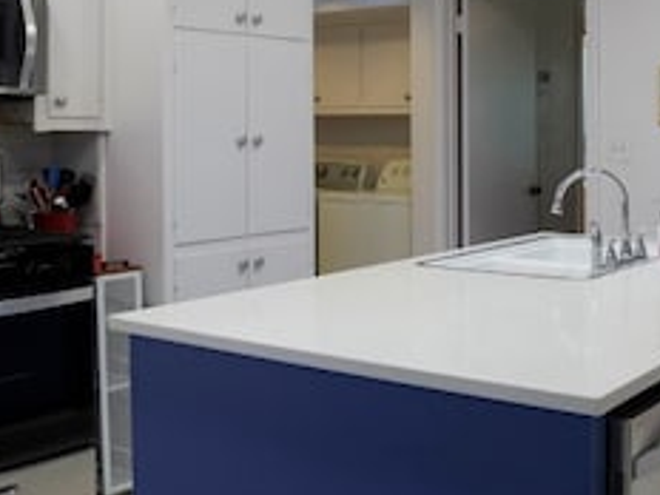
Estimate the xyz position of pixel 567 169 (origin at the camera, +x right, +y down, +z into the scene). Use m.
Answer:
(1.44, -0.46, 5.69)

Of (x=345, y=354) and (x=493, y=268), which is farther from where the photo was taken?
(x=493, y=268)

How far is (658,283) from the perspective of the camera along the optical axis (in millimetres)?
2284

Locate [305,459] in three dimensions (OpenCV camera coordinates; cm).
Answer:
(-3, 37, 181)

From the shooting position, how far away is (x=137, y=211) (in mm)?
3593

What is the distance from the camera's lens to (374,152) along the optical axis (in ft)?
19.5

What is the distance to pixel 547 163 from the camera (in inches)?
225

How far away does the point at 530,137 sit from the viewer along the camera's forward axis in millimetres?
5447

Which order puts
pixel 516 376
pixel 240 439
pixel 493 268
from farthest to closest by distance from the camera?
pixel 493 268, pixel 240 439, pixel 516 376

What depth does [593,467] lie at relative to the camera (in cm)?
143

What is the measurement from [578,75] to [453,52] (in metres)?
1.54

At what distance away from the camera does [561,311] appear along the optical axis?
2004mm

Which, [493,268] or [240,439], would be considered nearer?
[240,439]

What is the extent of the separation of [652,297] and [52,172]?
231 cm

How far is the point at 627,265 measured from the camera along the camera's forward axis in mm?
2556

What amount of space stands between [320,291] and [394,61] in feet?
11.1

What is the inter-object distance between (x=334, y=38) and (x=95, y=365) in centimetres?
296

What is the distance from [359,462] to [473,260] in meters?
1.15

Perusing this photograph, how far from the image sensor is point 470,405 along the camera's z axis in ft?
5.12

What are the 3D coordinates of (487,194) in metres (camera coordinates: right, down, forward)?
(0.84, -0.28, 5.05)

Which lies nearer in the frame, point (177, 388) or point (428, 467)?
point (428, 467)

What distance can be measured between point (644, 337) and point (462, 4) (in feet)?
10.8

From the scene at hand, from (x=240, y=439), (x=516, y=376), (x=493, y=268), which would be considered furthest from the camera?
(x=493, y=268)
